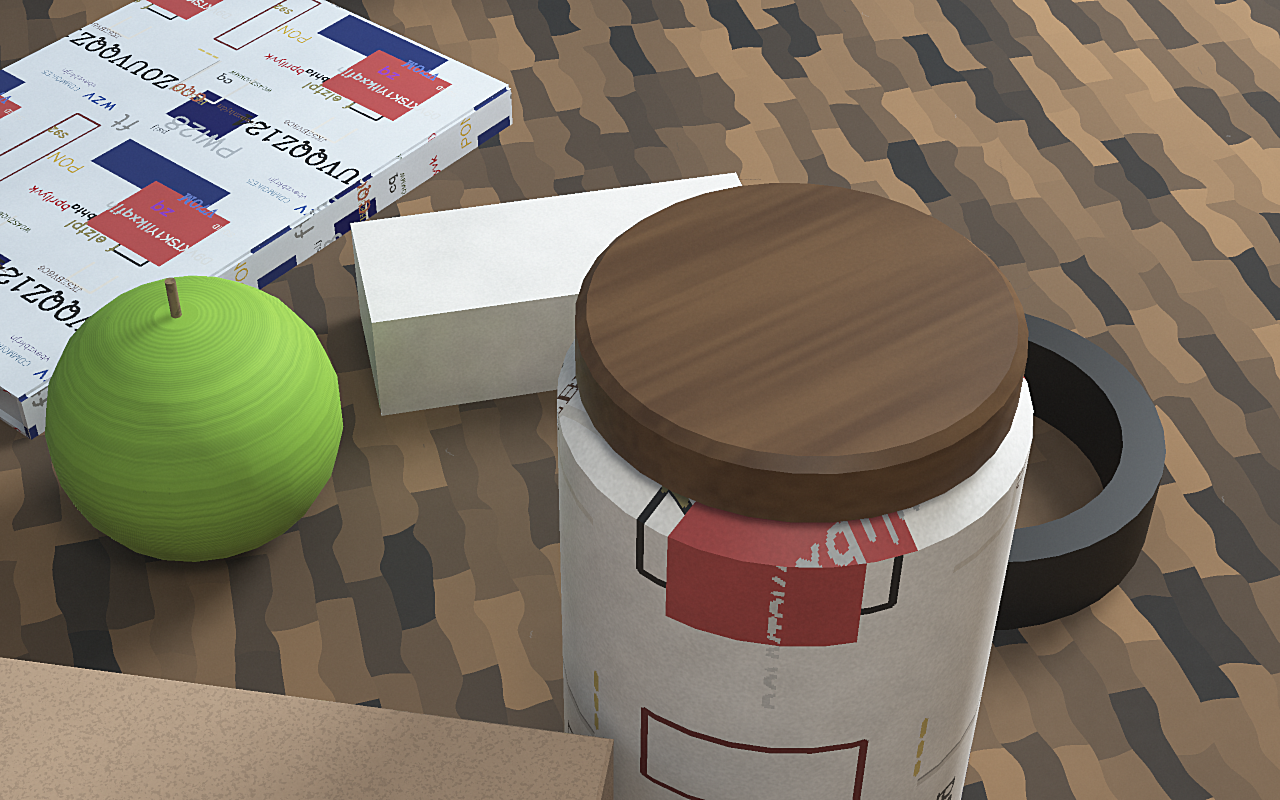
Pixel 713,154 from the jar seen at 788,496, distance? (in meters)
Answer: 0.323 metres
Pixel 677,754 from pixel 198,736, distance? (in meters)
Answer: 0.090 metres
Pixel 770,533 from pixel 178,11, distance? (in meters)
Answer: 0.410 metres
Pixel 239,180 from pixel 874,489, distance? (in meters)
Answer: 0.323 metres
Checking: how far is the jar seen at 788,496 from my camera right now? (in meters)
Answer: 0.314 metres
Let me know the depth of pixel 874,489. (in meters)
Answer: 0.314 metres
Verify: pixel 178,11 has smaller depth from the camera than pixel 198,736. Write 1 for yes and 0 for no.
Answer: 0
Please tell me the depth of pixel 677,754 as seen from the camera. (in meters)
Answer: 0.361 metres
